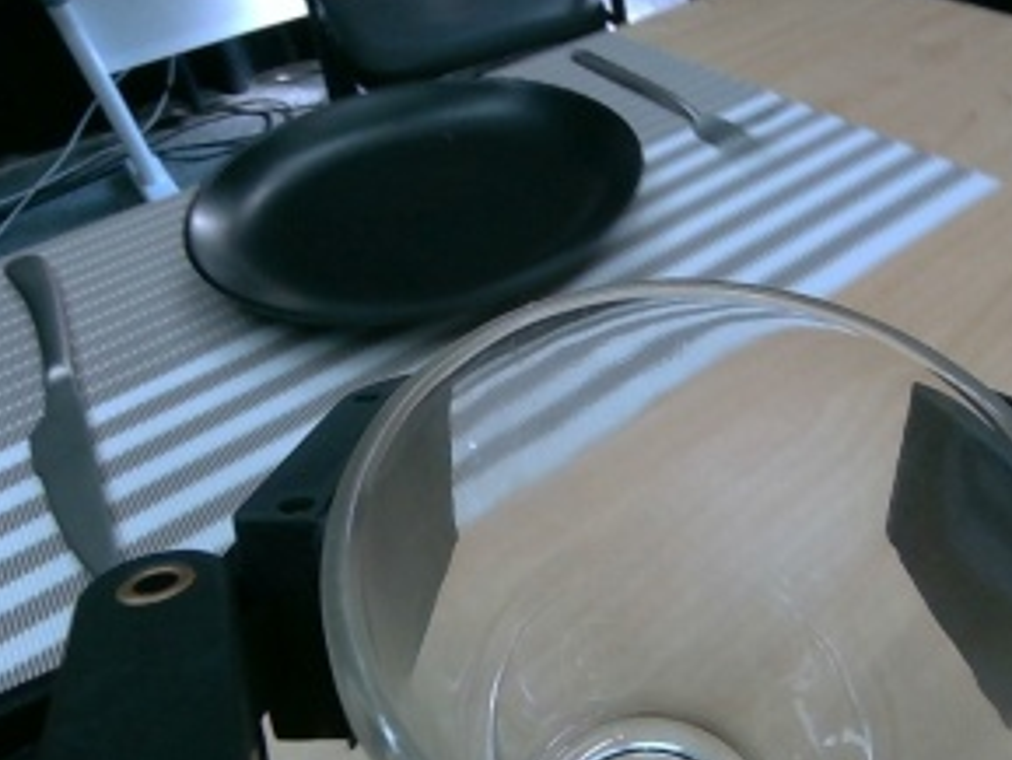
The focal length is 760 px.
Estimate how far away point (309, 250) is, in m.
0.349
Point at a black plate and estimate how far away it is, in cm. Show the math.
Pixel: (418, 204)
Opposite edges: (188, 233), (639, 173)
Apparent span = √((639 − 188)² + (233 − 173)²) = 455 px
True span ≈ 20.4 cm
Distance from the camera = focal length × true span / apparent span = 760 × 20.4 / 455 = 34.1 cm
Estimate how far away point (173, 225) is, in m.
0.393
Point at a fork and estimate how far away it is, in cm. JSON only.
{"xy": [712, 127], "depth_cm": 42.3}
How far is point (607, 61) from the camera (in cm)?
48.9
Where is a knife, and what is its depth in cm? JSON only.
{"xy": [64, 457], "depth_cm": 27.8}
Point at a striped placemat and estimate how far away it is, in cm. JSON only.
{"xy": [211, 383], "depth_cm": 30.6}
